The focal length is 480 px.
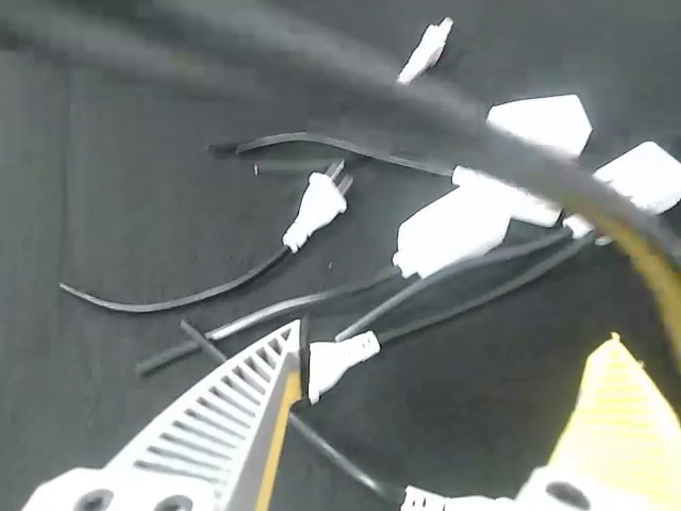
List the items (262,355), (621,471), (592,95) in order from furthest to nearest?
(592,95) > (262,355) > (621,471)

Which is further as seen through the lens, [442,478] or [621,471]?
[442,478]

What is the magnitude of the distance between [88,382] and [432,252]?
0.176 meters

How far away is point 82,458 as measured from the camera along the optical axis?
0.213 m

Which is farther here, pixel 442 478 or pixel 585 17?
pixel 585 17

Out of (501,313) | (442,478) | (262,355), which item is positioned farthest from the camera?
(501,313)

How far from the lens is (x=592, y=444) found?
0.276ft

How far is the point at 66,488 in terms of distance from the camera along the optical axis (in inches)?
2.81

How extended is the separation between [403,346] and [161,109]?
22.4 cm

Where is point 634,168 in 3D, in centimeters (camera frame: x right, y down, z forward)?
(15.0, -4.0, 23.9)

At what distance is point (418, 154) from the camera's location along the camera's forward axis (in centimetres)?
28.6

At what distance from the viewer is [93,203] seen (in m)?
0.286

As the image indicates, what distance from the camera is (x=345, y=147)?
293 mm

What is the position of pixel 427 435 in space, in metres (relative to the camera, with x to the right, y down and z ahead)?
(0.041, 0.079, 0.207)

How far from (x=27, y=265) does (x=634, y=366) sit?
28.4 centimetres

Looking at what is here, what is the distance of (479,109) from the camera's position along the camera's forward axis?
0.304 m

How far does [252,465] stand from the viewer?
0.085 m

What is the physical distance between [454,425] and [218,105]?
24.2 centimetres

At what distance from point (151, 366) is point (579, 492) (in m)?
0.204

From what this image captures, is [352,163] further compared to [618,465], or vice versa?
[352,163]

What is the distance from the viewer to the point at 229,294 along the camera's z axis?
24.9 cm

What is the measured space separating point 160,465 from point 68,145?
0.289m

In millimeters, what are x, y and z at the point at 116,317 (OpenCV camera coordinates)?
(-108, 34, 247)
